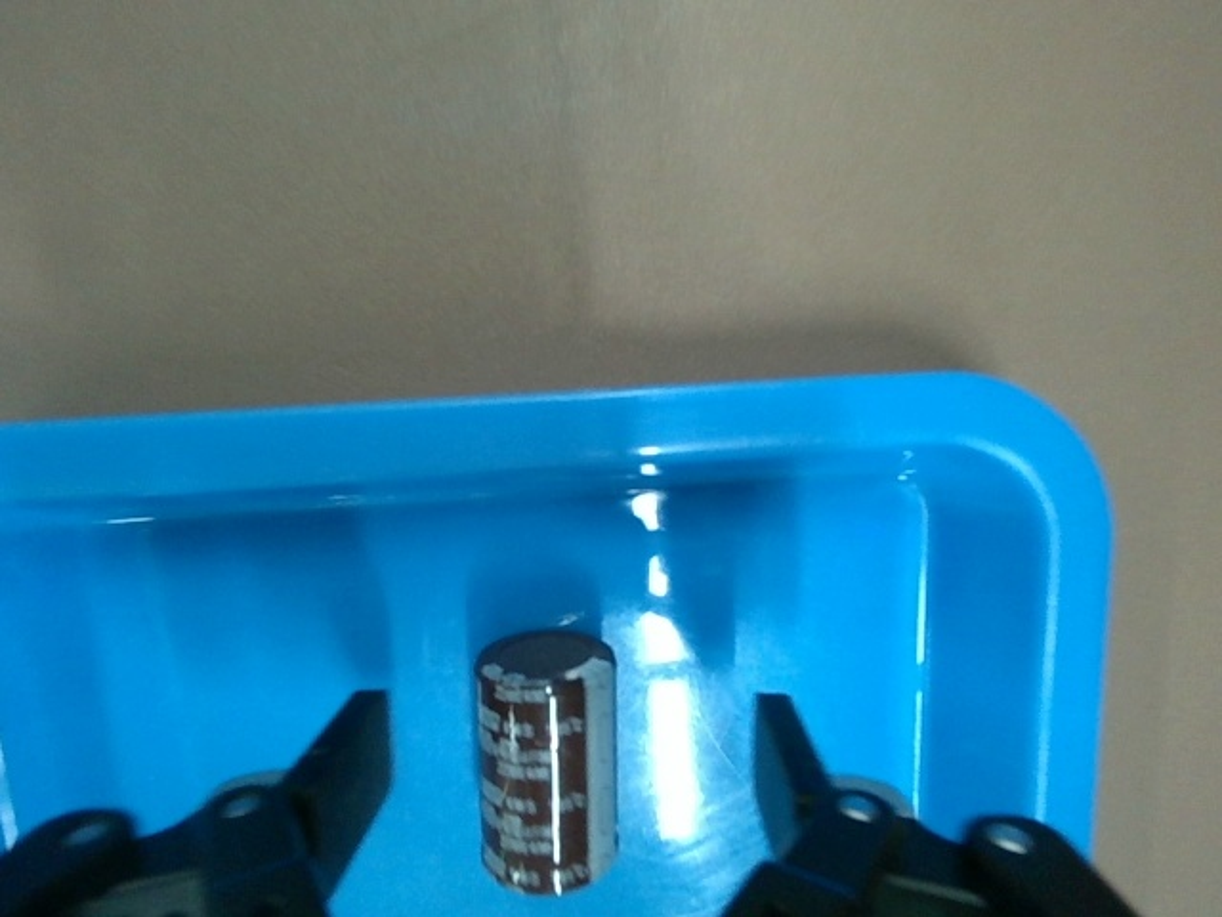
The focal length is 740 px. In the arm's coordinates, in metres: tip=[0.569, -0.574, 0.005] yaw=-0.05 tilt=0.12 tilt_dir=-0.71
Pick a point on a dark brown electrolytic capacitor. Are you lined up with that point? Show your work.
Dark brown electrolytic capacitor: pixel (545, 759)
Going straight down, the gripper lands at: (570, 746)
Offset right in the picture ≈ -0.005 m
Offset up in the picture ≈ 0.010 m
Picture right, in the arm's axes = (cos(yaw), sin(yaw)) = (cos(-0.05), sin(-0.05)) = (0.999, -0.050)
Picture up, in the arm's axes = (-sin(yaw), cos(yaw)) = (0.050, 0.999)
Move = offset right · picture right + offset up · picture up = -0.005 · (0.999, -0.050) + 0.010 · (0.050, 0.999) = (-0.004, 0.010) m
Target = tip + move = (0.569, -0.574) + (-0.004, 0.010) = (0.565, -0.564) m
Distance to move = √((-0.004)² + 0.010²) = 0.011 m
Lined up (within 0.02 m)? 0.011 < 0.02, so yes
